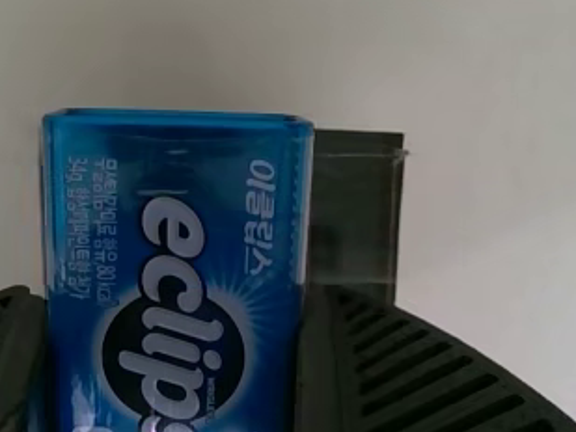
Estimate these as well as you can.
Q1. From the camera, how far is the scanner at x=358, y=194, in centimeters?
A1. 13.9cm.

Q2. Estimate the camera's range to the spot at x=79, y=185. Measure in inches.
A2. 4.0in.

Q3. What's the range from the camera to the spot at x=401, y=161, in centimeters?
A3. 14.0cm.

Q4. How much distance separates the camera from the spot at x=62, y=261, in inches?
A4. 4.1in.

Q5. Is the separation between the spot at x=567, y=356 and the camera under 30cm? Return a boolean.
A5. True

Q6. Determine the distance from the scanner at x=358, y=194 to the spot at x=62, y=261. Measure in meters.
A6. 0.059m.

